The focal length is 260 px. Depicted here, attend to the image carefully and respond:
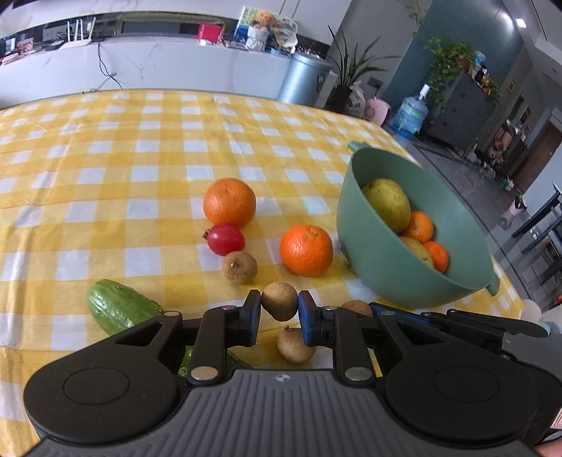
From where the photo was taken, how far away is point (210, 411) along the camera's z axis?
4.6 cm

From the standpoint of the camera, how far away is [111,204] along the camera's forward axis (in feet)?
0.692

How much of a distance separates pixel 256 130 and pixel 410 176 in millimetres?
239

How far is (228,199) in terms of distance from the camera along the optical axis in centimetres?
21.6

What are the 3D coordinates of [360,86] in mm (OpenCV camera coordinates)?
(725, -1373, 2073)

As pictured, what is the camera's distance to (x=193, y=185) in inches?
10.39

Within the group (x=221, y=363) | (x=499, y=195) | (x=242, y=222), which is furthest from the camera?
(x=499, y=195)

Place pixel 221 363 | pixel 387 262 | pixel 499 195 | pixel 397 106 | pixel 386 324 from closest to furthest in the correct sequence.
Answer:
pixel 221 363 → pixel 386 324 → pixel 387 262 → pixel 397 106 → pixel 499 195

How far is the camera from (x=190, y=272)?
0.198 metres

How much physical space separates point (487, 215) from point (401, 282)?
8.065ft

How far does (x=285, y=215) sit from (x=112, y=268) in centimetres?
17.8

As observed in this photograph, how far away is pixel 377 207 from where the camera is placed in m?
0.275

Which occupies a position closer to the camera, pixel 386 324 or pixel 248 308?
pixel 386 324

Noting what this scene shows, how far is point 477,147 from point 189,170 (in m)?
4.637

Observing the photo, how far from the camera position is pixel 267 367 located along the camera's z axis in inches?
6.63

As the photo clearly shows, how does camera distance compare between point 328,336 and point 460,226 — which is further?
point 460,226

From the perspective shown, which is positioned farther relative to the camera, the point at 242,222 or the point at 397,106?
the point at 397,106

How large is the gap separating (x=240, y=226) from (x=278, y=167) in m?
0.137

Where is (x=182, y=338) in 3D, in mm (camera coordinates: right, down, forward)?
(-38, 40, 90)

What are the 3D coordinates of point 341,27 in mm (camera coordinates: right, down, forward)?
(471, -1633, 1551)

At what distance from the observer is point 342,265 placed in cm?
25.6

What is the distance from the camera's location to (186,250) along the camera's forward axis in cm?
21.0

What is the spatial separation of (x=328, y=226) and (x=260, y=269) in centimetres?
10.5
